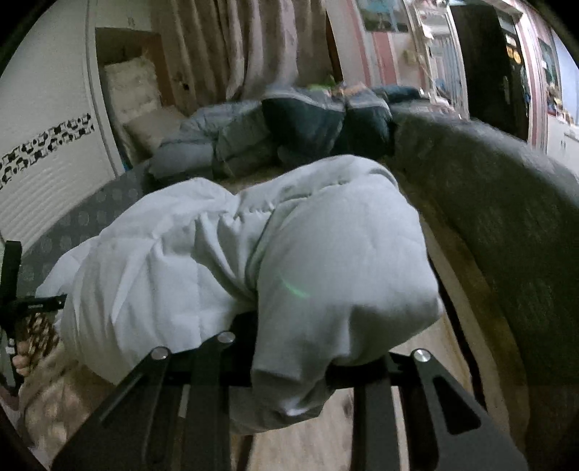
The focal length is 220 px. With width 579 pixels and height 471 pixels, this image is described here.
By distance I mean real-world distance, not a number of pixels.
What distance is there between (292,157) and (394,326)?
0.924m

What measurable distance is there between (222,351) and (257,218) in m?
0.064

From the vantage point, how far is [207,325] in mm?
97

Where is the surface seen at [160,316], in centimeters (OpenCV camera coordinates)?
(-6.8, 4.1, 9.9)

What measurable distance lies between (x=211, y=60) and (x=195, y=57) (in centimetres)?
17.0

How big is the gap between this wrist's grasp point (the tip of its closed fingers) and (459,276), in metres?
0.340

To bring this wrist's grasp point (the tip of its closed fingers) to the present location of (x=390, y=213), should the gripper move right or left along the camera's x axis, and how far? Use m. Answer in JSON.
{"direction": "right", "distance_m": 0.043}

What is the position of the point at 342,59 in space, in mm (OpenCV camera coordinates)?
(430, -1459, 1362)

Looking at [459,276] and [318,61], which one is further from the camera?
[318,61]

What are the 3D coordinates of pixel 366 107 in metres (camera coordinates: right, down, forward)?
(0.313, -0.538, 0.768)

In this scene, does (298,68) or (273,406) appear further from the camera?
(298,68)

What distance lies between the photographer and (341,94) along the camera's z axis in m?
1.118

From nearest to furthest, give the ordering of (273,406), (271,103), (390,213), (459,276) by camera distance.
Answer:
(273,406) < (390,213) < (459,276) < (271,103)

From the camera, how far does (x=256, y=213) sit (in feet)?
0.365

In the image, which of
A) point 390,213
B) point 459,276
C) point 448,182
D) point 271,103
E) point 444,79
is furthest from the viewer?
point 444,79

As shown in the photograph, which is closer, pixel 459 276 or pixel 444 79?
pixel 459 276

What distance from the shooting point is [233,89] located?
1508 millimetres

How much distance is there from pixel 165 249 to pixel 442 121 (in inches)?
26.47

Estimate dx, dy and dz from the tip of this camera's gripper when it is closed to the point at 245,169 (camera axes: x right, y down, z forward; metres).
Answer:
(-0.220, -0.374, 0.919)

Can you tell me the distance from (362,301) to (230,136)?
3.764 feet

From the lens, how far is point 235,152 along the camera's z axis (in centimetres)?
102.1

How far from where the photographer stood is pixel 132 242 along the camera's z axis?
0.410 feet

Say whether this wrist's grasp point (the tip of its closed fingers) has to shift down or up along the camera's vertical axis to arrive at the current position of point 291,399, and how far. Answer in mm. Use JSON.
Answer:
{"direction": "down", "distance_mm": 20}

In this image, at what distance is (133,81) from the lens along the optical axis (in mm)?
1223

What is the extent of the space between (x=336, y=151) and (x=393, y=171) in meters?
0.255

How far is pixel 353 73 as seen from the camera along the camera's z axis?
1424mm

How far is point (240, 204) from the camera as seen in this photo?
119 mm
